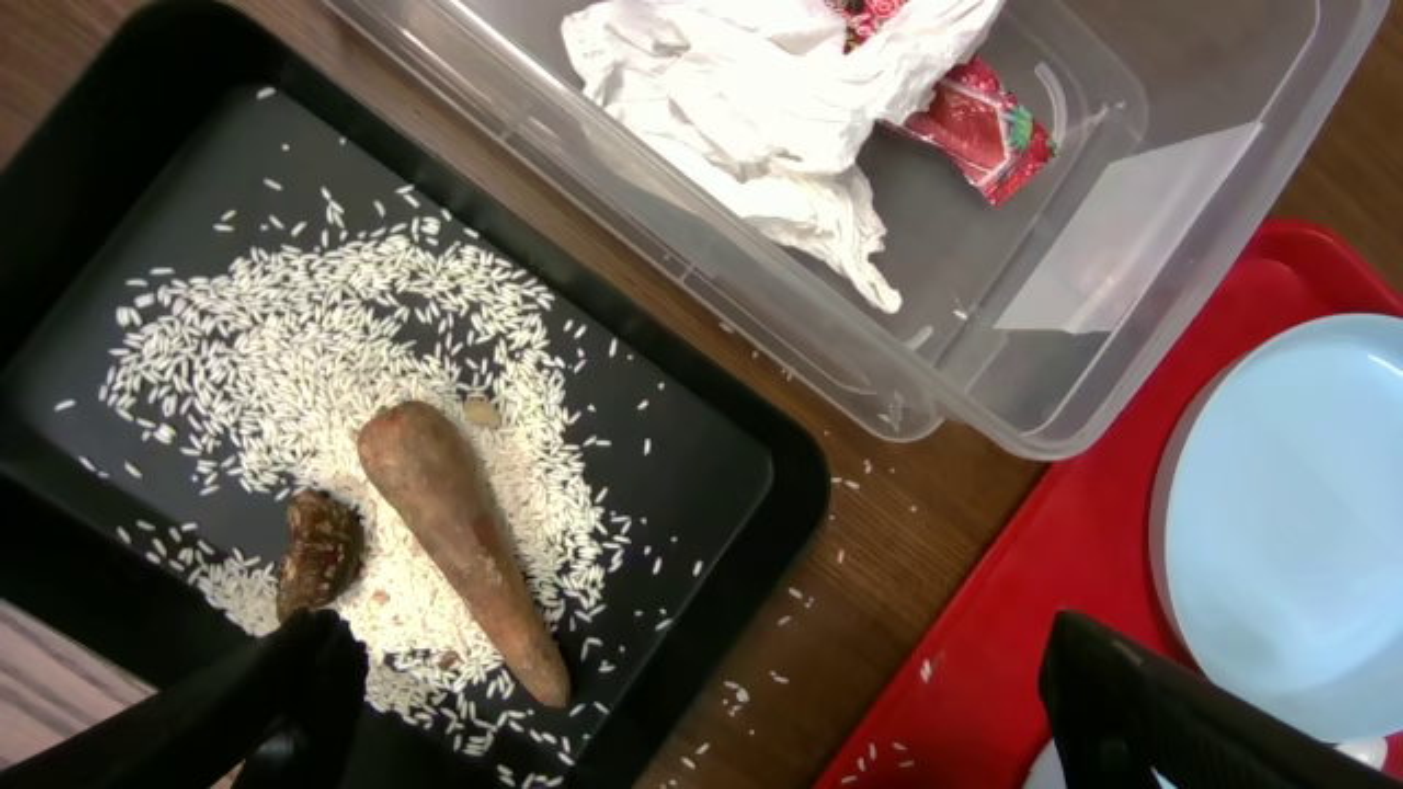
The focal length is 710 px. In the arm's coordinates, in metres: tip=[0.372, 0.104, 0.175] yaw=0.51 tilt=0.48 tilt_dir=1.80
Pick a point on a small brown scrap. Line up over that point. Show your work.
Small brown scrap: at (318, 562)
Going straight down, the gripper lands at: (632, 483)
Gap right in the image ≈ -0.106 m
Gap up in the image ≈ -0.024 m
Image right, in the arm's axes = (cos(yaw), sin(yaw)) = (cos(0.51), sin(0.51)) = (0.873, 0.488)
Image up, in the arm's axes = (-sin(yaw), cos(yaw)) = (-0.488, 0.873)
Move = gap right * image right + gap up * image up = -0.106 * (0.873, 0.488) + (-0.024) * (-0.488, 0.873) = (-0.081, -0.073) m
New position = tip + move = (0.372, 0.104) + (-0.081, -0.073) = (0.291, 0.031) m
Length of the move = sqrt((-0.081)^2 + (-0.073)^2) = 0.109 m
Lined up before the move (within 0.02 m)? 0.109 >= 0.02, so no
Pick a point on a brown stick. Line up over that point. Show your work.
Brown stick: at (417, 452)
Going straight down, the gripper lands at: (632, 483)
Gap right in the image ≈ -0.071 m
Gap up in the image ≈ 0.014 m
Image right, in the arm's axes = (cos(yaw), sin(yaw)) = (cos(0.51), sin(0.51)) = (0.873, 0.488)
Image up, in the arm's axes = (-sin(yaw), cos(yaw)) = (-0.488, 0.873)
Move = gap right * image right + gap up * image up = -0.071 * (0.873, 0.488) + 0.014 * (-0.488, 0.873) = (-0.069, -0.022) m
New position = tip + move = (0.372, 0.104) + (-0.069, -0.022) = (0.303, 0.082) m
Length of the move = sqrt((-0.069)^2 + (-0.022)^2) = 0.072 m
Lined up before the move (within 0.02 m)? 0.072 >= 0.02, so no
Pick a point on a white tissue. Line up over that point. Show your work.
White tissue: at (728, 79)
Going straight down, the gripper lands at: (632, 483)
Gap right in the image ≈ 0.031 m
Gap up in the image ≈ 0.146 m
Image right, in the arm's axes = (cos(yaw), sin(yaw)) = (cos(0.51), sin(0.51)) = (0.873, 0.488)
Image up, in the arm's axes = (-sin(yaw), cos(yaw)) = (-0.488, 0.873)
Move = gap right * image right + gap up * image up = 0.031 * (0.873, 0.488) + 0.146 * (-0.488, 0.873) = (-0.044, 0.143) m
New position = tip + move = (0.372, 0.104) + (-0.044, 0.143) = (0.328, 0.247) m
Length of the move = sqrt((-0.044)^2 + 0.143^2) = 0.150 m
Lined up before the move (within 0.02 m)? 0.150 >= 0.02, so no
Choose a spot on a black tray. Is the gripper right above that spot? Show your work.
Black tray: at (154, 152)
Going straight down, the gripper lands at: (632, 483)
Gap right in the image ≈ -0.167 m
Gap up in the image ≈ 0.117 m
Image right, in the arm's axes = (cos(yaw), sin(yaw)) = (cos(0.51), sin(0.51)) = (0.873, 0.488)
Image up, in the arm's axes = (-sin(yaw), cos(yaw)) = (-0.488, 0.873)
Move = gap right * image right + gap up * image up = -0.167 * (0.873, 0.488) + 0.117 * (-0.488, 0.873) = (-0.203, 0.021) m
New position = tip + move = (0.372, 0.104) + (-0.203, 0.021) = (0.169, 0.125) m
Length of the move = sqrt((-0.203)^2 + 0.021^2) = 0.204 m
Lined up (within 0.02 m)? 0.204 >= 0.02, so no
